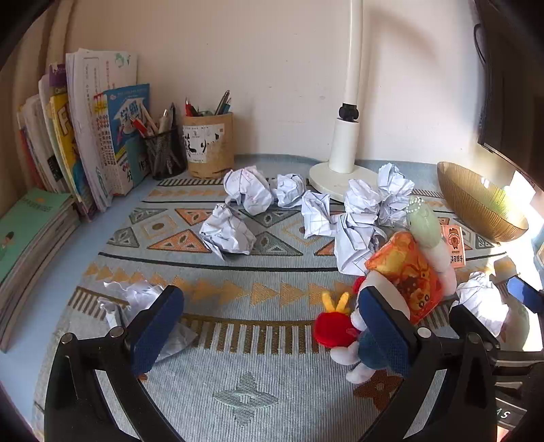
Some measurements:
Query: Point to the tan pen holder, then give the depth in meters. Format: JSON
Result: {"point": [209, 146], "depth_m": 0.33}
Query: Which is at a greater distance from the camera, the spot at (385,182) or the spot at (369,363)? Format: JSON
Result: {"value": "spot at (385,182)"}
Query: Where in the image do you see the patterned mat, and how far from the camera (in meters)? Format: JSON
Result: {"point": [238, 367], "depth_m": 0.13}
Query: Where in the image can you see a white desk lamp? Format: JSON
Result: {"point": [343, 163]}
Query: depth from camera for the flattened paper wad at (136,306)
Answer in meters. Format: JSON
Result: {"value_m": 0.13}
